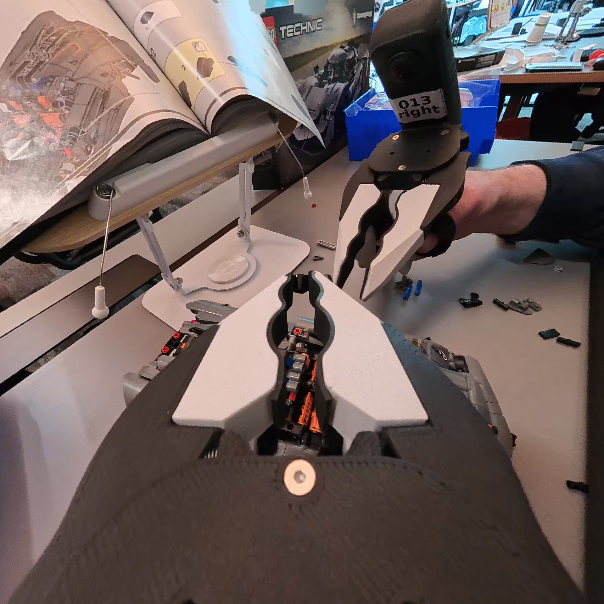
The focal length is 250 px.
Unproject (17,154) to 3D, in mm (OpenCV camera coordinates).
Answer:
(-180, -94, 161)

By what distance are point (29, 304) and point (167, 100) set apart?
41.3 centimetres

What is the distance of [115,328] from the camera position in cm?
34.0

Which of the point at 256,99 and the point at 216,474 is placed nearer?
the point at 216,474

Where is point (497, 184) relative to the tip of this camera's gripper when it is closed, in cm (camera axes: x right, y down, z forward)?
(18.7, -9.7, 9.2)

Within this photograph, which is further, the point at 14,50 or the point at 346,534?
the point at 14,50

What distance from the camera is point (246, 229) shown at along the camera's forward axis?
40.6 cm

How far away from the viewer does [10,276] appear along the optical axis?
1.839 meters

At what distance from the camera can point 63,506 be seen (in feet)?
0.689

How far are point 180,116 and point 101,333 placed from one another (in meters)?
0.289

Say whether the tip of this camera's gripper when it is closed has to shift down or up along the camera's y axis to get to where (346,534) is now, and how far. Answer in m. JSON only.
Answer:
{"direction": "down", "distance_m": 0.054}

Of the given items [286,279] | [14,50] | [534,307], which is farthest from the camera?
[534,307]

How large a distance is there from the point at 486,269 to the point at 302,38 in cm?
49.8

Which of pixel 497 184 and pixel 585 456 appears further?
pixel 497 184

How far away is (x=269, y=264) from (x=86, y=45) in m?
0.261

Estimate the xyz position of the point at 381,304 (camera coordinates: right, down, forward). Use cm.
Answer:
(9.8, 0.4, 31.1)

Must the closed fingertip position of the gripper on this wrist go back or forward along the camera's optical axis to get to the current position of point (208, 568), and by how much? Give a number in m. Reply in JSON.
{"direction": "back", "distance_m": 0.113}

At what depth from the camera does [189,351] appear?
0.083 meters

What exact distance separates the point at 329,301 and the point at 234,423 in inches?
2.40

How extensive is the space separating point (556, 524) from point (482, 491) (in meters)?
0.209

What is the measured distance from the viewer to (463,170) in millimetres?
187

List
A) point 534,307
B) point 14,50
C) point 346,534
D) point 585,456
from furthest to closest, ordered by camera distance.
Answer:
point 534,307
point 585,456
point 14,50
point 346,534

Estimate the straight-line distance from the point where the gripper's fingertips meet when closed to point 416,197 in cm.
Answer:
11.8

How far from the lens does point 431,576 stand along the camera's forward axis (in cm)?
3.8

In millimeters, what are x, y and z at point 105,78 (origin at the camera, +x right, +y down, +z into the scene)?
(-135, -154, 175)

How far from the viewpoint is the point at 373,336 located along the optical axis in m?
0.089

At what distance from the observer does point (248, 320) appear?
0.319 feet
